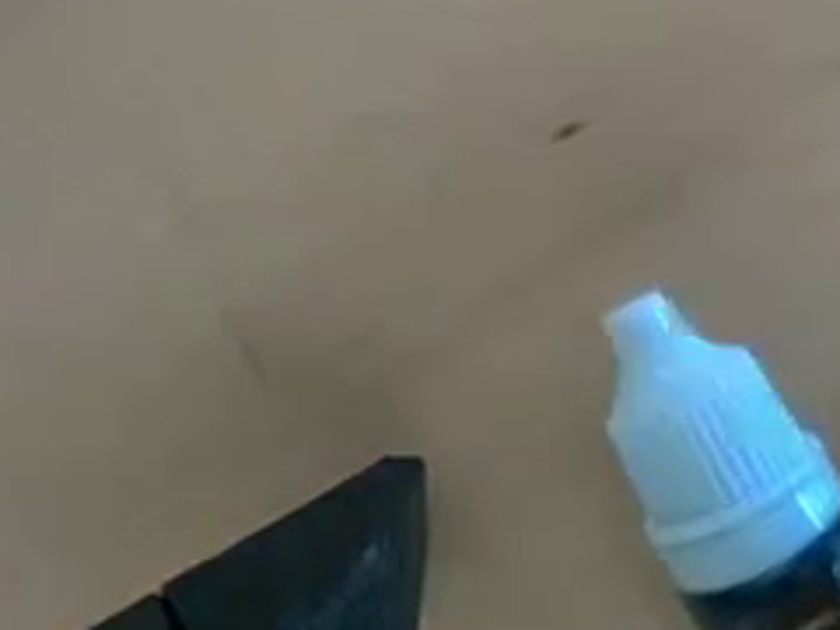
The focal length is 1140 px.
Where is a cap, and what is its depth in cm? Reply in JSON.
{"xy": [733, 470], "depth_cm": 11.0}
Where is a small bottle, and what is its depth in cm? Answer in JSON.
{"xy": [761, 540], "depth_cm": 11.0}
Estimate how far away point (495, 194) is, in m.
0.124
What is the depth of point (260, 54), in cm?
12.0
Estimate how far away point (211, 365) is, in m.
0.122
